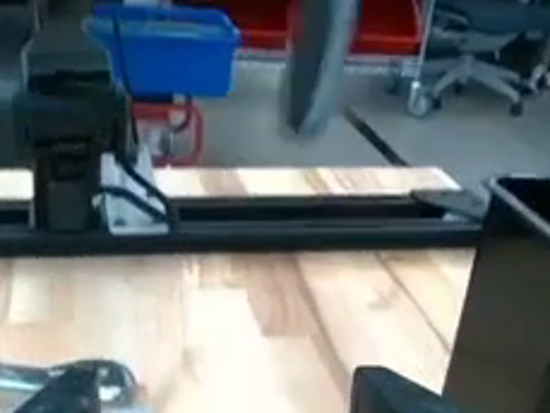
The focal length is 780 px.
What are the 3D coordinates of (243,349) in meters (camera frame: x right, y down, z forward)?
(-0.023, 0.098, 0.530)

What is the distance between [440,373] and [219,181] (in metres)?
0.33

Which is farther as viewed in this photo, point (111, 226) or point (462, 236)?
point (462, 236)

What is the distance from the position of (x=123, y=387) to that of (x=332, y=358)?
14.8cm

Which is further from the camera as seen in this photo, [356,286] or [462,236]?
[462,236]

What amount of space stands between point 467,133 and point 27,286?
10.287ft

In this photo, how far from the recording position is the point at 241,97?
3692 mm

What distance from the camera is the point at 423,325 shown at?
586 mm

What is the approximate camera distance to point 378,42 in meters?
3.65

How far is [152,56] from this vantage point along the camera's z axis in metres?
2.60

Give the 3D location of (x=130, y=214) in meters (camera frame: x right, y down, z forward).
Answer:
(-0.122, 0.007, 0.643)

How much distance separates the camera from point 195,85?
8.832ft

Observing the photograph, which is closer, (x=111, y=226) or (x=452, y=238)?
(x=111, y=226)

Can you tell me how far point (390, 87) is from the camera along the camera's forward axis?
12.899 ft

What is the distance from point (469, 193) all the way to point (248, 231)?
9.11 inches

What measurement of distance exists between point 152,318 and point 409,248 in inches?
9.85

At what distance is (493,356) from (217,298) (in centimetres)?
26.8

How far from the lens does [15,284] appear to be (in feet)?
1.87

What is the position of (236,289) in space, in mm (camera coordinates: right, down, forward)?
(-32, 64, 602)

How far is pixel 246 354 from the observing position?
524 mm

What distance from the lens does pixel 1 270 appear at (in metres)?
0.59
